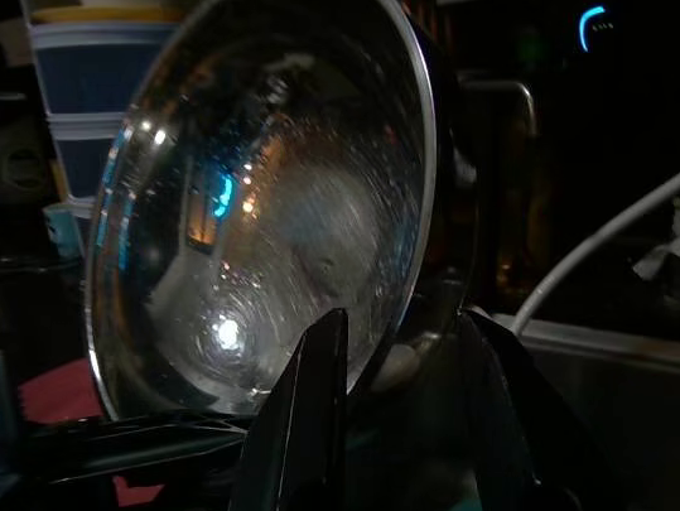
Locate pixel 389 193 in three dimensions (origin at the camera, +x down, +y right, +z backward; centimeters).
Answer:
(-2.0, 1.6, -16.1)

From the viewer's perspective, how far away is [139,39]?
0.586m

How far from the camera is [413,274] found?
0.344 feet

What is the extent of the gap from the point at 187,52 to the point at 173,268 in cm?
9.1

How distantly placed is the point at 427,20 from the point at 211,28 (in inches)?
17.40

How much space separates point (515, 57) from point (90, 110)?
1.613 feet

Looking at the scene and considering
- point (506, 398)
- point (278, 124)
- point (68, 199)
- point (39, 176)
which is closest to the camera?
point (506, 398)

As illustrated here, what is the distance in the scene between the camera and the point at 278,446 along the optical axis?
0.073 m

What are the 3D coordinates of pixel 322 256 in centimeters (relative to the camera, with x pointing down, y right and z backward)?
(0.0, -0.6, -18.5)

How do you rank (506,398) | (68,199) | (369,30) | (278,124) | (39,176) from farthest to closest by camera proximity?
(39,176) → (68,199) → (278,124) → (369,30) → (506,398)

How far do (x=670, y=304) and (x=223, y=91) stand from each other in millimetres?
468

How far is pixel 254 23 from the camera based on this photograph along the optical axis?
0.181 m

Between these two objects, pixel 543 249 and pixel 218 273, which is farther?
pixel 543 249

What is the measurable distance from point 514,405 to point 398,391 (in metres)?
0.036

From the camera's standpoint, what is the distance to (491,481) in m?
0.079

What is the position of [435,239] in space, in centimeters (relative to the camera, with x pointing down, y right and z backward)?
(-0.4, 2.1, -10.9)

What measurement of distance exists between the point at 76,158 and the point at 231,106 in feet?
1.687

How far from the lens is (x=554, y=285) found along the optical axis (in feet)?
1.333

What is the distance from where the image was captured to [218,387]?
7.64 inches

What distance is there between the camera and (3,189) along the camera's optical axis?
821 mm

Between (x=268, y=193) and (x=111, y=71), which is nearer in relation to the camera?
(x=268, y=193)

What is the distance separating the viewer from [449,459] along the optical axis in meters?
0.549
